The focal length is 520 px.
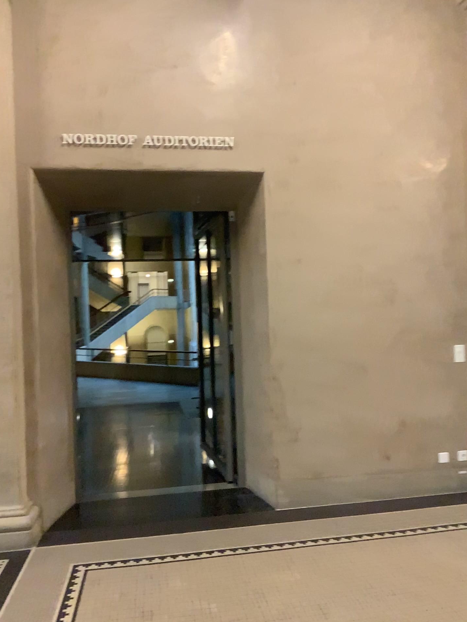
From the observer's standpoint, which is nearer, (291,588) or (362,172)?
(291,588)

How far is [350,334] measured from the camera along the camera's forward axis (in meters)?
4.28

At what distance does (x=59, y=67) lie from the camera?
12.9ft

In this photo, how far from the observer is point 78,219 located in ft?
15.0

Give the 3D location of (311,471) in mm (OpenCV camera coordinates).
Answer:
(628, 1292, 4219)

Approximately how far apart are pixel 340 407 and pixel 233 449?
112cm

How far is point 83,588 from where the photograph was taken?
3017mm

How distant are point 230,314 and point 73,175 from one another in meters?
1.76

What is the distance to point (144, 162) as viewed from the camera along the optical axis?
401cm

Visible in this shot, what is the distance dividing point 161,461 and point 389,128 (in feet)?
11.7

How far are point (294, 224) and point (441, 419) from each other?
6.73ft

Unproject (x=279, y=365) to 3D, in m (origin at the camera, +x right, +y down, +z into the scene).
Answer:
(0.37, 0.44, 4.17)

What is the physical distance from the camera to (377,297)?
4.32 meters

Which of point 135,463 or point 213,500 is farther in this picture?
point 135,463

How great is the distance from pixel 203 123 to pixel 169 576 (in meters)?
3.22

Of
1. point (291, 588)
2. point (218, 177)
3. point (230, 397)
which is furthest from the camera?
point (230, 397)

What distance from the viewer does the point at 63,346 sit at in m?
4.39

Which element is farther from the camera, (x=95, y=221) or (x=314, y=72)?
(x=95, y=221)

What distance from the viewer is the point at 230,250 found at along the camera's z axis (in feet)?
15.4

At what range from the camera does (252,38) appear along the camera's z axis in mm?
4172

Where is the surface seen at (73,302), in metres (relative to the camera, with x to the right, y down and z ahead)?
(-1.39, -0.08, 4.53)

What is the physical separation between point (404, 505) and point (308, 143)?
2979mm

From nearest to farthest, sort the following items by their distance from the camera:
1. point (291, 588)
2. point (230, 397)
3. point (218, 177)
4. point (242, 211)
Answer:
point (291, 588) < point (218, 177) < point (242, 211) < point (230, 397)
